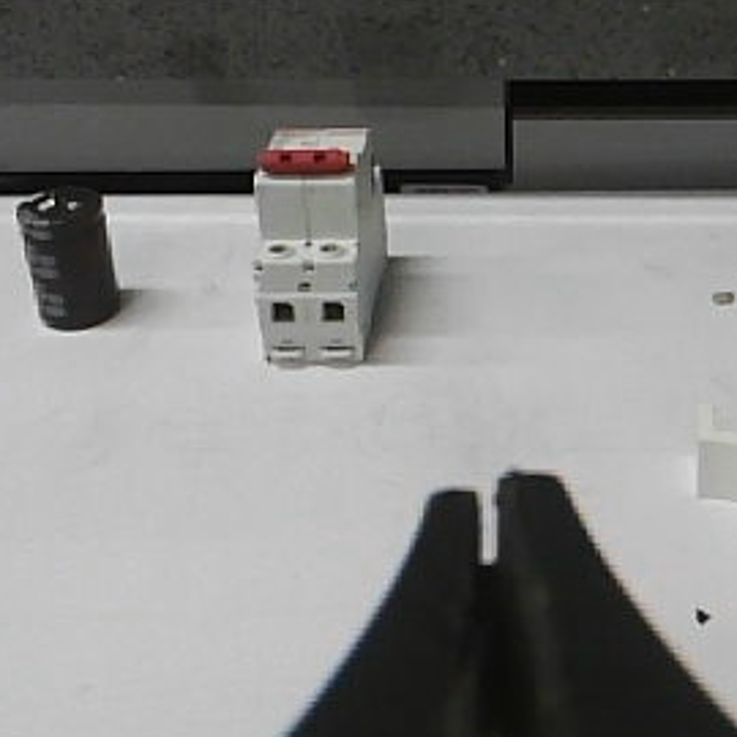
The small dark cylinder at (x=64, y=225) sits 48.3 cm from the camera.
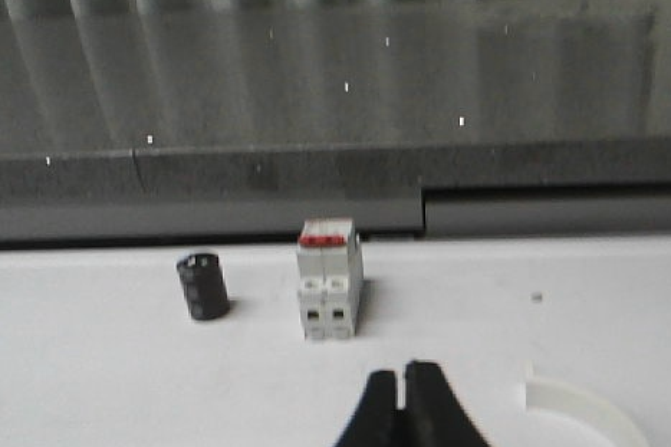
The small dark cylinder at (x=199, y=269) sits 50.2 cm from the camera.
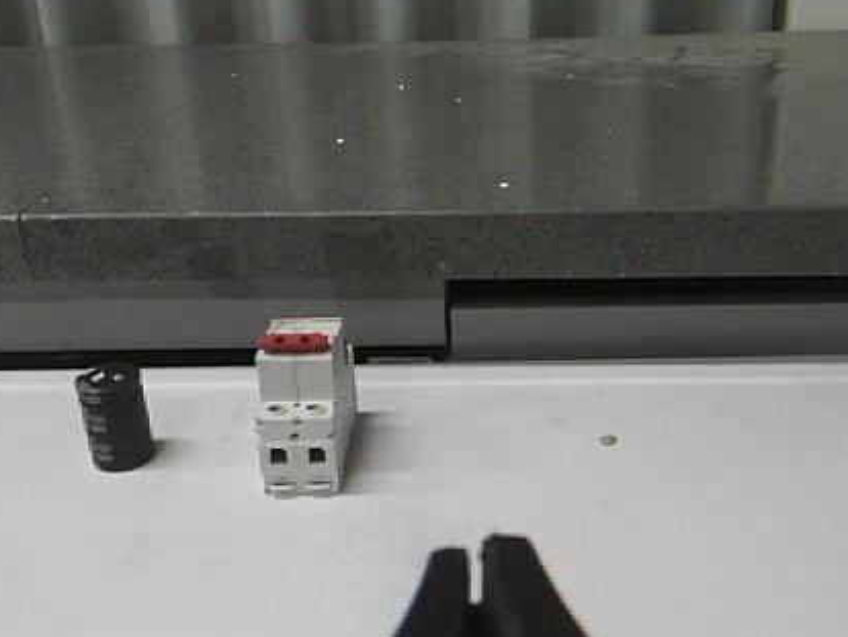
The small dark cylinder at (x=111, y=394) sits 47.8 cm from the camera.
